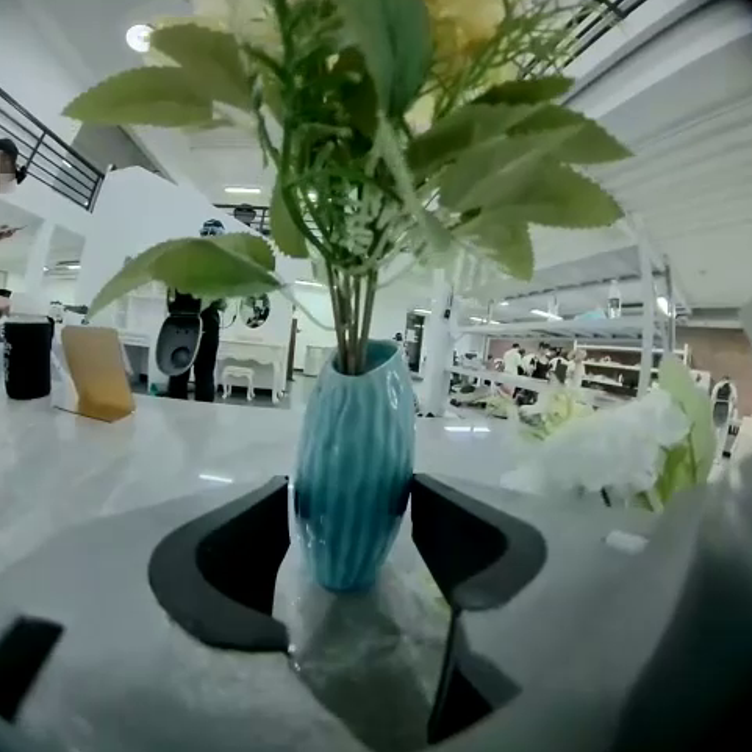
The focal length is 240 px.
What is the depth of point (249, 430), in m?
0.282
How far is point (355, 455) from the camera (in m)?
0.083
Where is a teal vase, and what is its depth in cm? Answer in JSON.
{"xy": [350, 438], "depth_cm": 8.4}
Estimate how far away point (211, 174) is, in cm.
457.8
